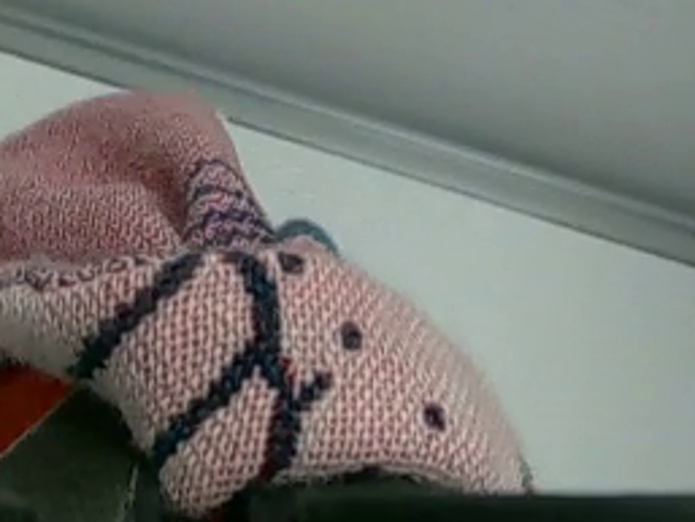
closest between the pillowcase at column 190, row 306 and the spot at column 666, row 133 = pillowcase at column 190, row 306
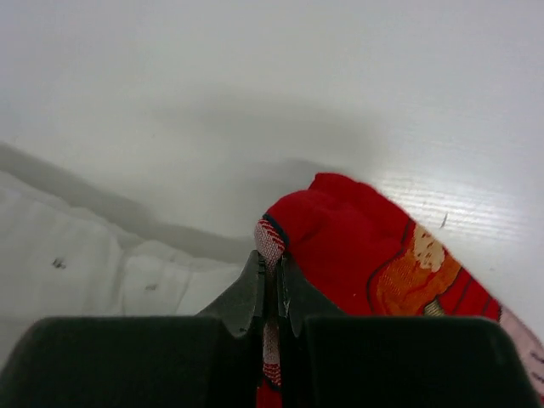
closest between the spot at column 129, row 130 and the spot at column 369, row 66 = spot at column 369, row 66
